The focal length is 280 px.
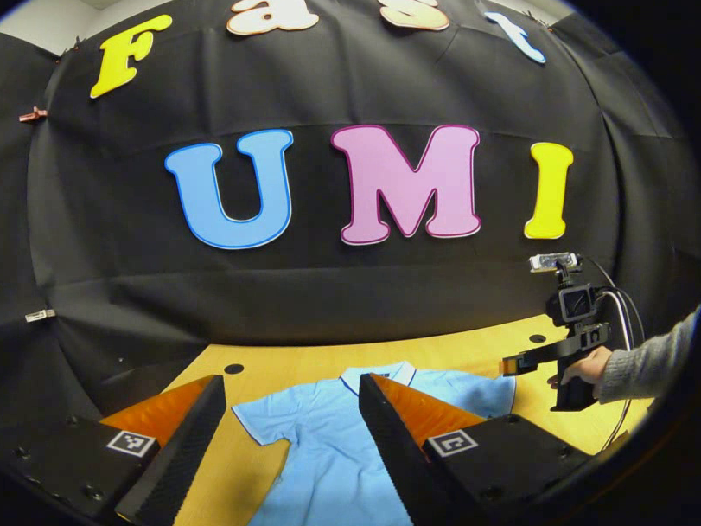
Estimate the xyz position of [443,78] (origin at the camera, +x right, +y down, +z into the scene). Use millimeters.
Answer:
(273, -516, 529)

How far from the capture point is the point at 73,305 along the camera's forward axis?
0.47 meters

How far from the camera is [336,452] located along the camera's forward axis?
1.214ft

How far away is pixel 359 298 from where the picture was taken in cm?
70.2

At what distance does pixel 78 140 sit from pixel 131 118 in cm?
22.1

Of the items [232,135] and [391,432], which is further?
[232,135]

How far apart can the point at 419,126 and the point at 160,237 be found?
712mm

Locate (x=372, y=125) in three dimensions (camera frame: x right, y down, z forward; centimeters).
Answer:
(6.7, -35.2, 56.1)

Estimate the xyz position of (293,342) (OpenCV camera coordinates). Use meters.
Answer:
(-0.152, 0.253, 0.733)

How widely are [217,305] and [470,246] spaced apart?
685 mm

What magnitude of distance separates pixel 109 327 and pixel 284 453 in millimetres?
630

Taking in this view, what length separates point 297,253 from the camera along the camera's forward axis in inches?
25.36

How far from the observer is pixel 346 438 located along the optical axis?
412 mm

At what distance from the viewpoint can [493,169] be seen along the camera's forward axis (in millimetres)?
601

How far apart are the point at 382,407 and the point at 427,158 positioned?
619 millimetres

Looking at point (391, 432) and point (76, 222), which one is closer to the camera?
point (391, 432)

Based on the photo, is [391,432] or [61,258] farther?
[61,258]

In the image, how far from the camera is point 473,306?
0.73 metres

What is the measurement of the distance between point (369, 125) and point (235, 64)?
1.235 ft

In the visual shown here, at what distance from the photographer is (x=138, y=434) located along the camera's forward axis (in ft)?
0.20

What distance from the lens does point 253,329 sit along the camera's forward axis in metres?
0.70
